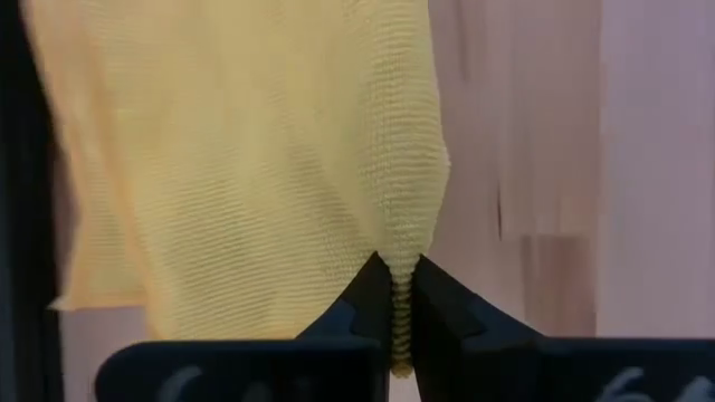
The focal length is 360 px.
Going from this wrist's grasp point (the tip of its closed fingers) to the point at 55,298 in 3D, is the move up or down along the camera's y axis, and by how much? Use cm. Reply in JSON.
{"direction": "down", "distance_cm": 2.1}

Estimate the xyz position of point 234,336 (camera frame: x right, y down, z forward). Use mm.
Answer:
(-51, 53, 145)

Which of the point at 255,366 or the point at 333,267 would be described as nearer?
the point at 255,366

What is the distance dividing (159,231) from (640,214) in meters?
0.192

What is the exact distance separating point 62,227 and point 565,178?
0.694 ft

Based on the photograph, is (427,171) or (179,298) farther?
(179,298)

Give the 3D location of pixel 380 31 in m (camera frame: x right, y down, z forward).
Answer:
(0.006, -0.055, 0.115)

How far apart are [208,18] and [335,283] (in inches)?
4.60

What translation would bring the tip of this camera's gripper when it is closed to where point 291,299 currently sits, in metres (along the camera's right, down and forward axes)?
(-0.038, 0.018, 0.033)

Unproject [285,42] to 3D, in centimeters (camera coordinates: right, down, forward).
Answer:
(-2.9, -6.3, 14.0)

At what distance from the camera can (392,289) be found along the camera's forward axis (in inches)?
3.34

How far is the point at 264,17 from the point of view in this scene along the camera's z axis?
14.3 cm

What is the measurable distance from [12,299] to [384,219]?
15.4cm

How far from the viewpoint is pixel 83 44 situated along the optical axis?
0.146 m

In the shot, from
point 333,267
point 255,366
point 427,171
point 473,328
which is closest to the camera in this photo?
point 255,366

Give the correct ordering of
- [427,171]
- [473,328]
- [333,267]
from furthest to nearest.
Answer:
[333,267]
[427,171]
[473,328]

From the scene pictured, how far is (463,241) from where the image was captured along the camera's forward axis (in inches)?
5.75

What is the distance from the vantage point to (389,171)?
0.349ft

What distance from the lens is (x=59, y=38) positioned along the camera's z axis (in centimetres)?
14.7

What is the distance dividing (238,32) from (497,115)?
0.356 feet

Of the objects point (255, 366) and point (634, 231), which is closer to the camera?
point (255, 366)

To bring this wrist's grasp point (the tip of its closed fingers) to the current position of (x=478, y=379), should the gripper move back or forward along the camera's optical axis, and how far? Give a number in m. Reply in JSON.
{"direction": "back", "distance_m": 0.059}

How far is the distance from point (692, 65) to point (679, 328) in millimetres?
104

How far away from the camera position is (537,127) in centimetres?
14.3

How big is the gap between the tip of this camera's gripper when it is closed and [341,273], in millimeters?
30

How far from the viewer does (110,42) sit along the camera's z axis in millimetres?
145

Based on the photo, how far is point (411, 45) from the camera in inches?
4.37
